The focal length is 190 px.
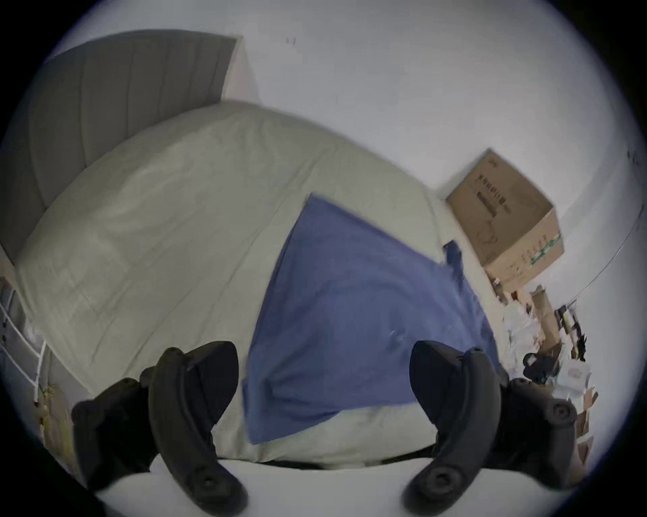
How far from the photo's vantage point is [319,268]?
1.005 feet

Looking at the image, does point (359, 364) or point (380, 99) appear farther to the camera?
point (380, 99)

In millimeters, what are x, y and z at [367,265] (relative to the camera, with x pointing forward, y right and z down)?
(355, 82, 12)

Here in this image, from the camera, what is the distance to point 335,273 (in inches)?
12.33

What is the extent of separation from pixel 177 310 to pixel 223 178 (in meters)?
0.28

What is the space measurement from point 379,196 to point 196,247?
1.745 ft

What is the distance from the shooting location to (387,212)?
1.763ft

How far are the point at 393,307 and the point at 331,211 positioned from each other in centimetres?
23.4

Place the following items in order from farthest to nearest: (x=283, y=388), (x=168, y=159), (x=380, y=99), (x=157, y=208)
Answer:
(x=380, y=99), (x=168, y=159), (x=157, y=208), (x=283, y=388)

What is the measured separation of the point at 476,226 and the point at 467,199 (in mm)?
215

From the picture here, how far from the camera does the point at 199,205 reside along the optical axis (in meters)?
0.28

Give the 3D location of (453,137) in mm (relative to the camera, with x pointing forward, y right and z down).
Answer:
(806, 762, -720)

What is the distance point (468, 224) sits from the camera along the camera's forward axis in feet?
2.93

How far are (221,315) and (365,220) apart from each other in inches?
14.43

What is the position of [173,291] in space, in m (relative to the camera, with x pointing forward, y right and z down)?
(0.193, -0.190, 0.041)

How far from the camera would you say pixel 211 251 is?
0.25m

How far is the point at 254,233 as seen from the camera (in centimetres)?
29.6

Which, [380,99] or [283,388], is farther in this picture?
[380,99]

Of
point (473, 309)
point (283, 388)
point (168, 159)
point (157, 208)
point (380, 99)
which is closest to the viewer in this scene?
point (283, 388)

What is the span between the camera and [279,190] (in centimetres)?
38.5

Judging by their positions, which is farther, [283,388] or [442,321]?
[442,321]

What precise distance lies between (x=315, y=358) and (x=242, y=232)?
216 millimetres

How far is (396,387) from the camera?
0.23m
